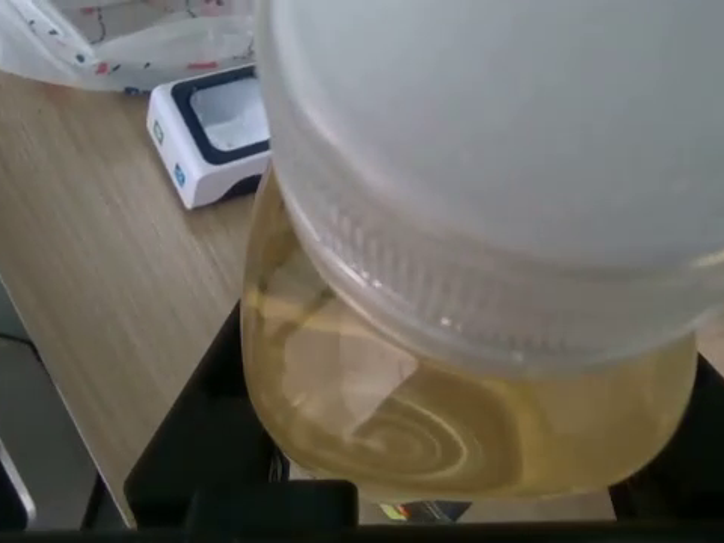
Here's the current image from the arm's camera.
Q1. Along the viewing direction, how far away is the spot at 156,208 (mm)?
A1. 414 mm

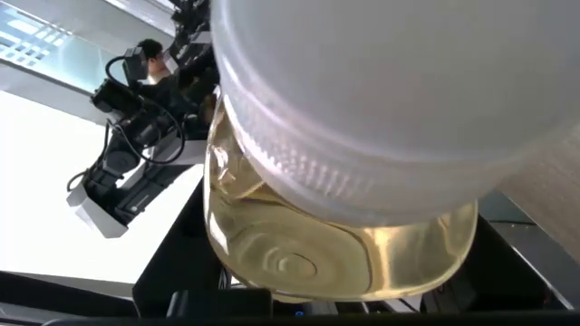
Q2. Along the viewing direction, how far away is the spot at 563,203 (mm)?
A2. 314 mm

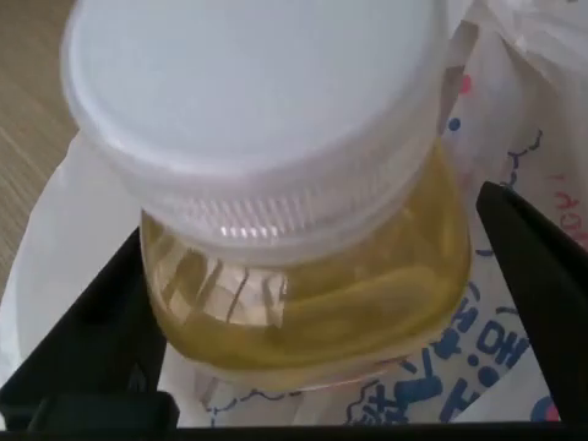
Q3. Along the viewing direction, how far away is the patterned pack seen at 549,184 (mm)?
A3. 195 mm

